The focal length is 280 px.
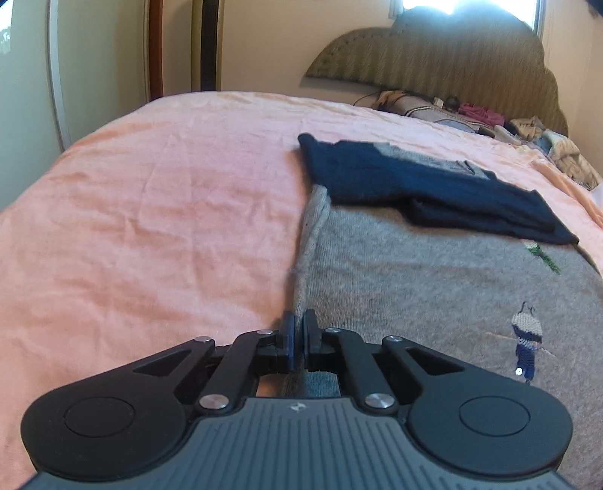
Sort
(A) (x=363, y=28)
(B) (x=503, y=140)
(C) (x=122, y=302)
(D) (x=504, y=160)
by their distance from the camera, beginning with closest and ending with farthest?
1. (C) (x=122, y=302)
2. (D) (x=504, y=160)
3. (B) (x=503, y=140)
4. (A) (x=363, y=28)

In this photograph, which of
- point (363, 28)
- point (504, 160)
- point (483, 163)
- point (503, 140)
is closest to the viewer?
point (483, 163)

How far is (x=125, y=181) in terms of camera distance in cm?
25.5

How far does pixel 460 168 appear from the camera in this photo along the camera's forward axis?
1.270 feet

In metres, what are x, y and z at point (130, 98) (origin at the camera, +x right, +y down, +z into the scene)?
(-0.741, -0.678, 0.962)

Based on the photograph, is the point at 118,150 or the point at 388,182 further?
the point at 118,150

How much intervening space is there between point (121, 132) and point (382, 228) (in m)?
0.42

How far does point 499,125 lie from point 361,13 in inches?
35.42

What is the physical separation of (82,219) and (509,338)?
0.36 metres

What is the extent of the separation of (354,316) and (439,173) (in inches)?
10.08

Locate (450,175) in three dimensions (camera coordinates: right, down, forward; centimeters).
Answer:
(20.0, -9.9, 32.0)

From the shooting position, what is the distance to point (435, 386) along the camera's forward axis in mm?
61

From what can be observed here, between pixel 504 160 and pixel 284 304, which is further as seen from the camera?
pixel 504 160

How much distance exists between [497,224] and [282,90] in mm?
1251

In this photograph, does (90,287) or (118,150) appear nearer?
(90,287)

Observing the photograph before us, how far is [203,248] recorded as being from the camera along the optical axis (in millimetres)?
195

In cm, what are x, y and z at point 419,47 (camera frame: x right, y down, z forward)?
(61.1, -101.6, 103.8)

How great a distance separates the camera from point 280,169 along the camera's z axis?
0.30m

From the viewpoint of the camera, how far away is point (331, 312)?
0.536 feet

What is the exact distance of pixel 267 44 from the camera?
1048mm

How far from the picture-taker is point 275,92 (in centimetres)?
121.6

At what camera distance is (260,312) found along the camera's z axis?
16.1cm

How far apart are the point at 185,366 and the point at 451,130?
76.8cm
